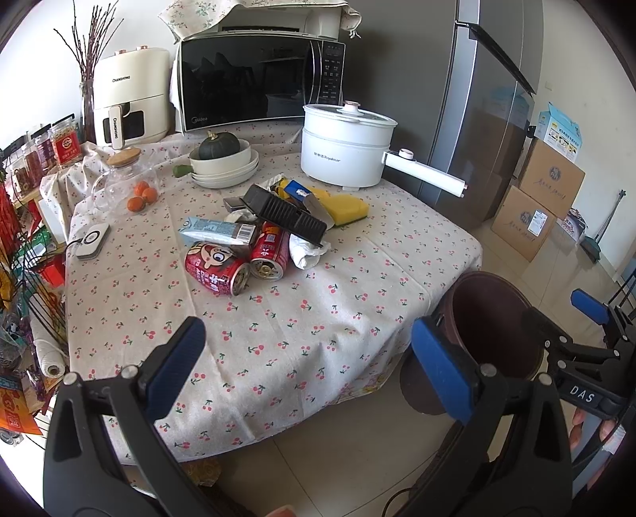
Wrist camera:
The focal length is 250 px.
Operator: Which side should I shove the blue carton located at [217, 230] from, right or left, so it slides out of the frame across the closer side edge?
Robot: right
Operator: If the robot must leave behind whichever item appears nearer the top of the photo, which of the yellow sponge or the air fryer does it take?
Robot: the yellow sponge
